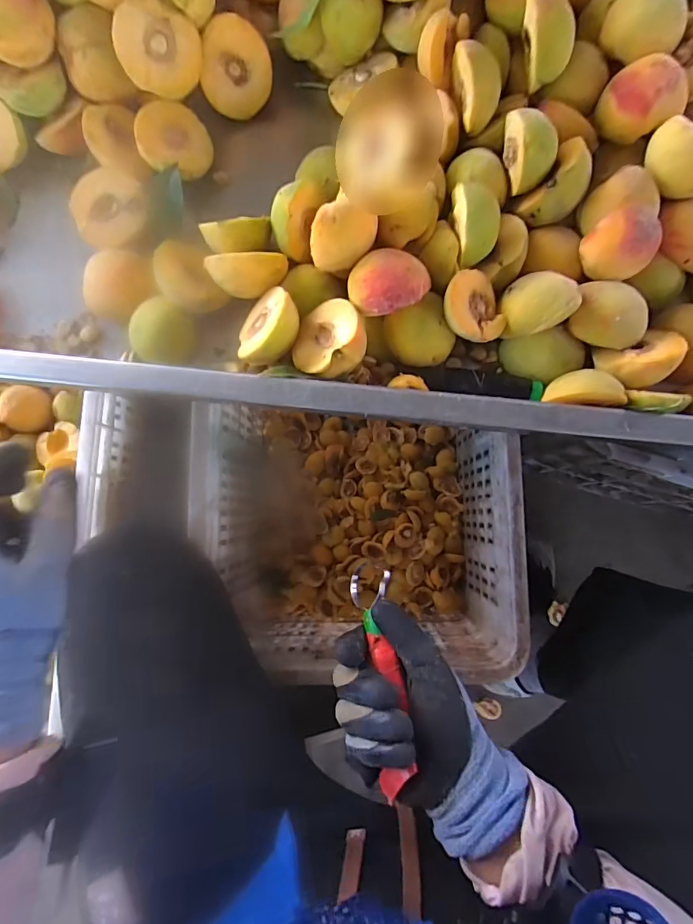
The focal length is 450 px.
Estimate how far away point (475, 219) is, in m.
0.32
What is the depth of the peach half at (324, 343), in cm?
34.7
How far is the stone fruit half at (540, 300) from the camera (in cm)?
32.6
